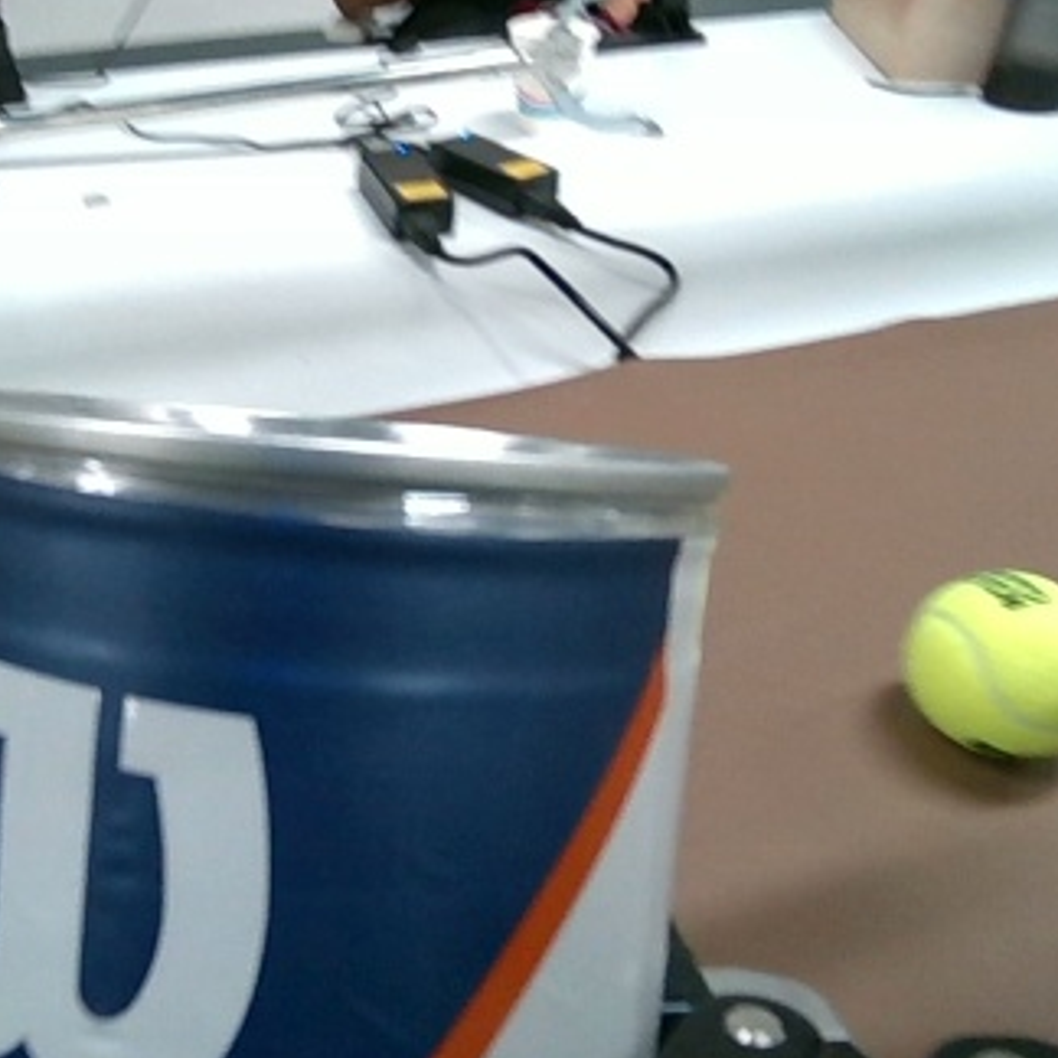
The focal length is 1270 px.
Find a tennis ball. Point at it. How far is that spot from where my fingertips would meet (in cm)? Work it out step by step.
Where the fingertips would meet: at (280, 929), depth ≈ 16.4 cm
Tennis ball: at (1007, 651), depth ≈ 43.6 cm
Ahead = object depth - fingertip depth = 43.6 - 16.4 = 27.2 cm
Right of the fingertips ≈ 23.5 cm
Down from the fingertips ≈ 0.7 cm
Distance = √(ahead² + right² + down²) = √(27.2² + 23.5² + 0.7²) = 36.0 cm
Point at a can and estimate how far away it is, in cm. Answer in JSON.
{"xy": [288, 755], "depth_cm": 8.9}
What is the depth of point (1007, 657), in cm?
43.6
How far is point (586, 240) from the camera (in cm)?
86.6
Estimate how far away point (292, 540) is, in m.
0.088
